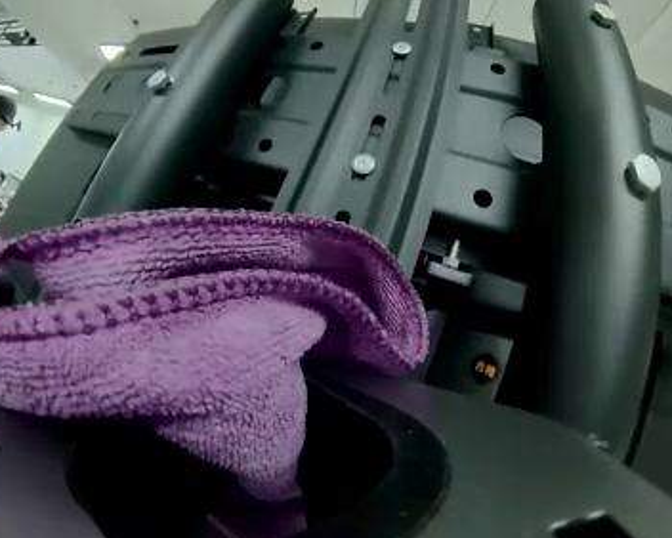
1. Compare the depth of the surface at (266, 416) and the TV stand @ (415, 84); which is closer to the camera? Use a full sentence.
Checking the surface at (266, 416) against the TV stand @ (415, 84), the one with less depth is the surface at (266, 416).
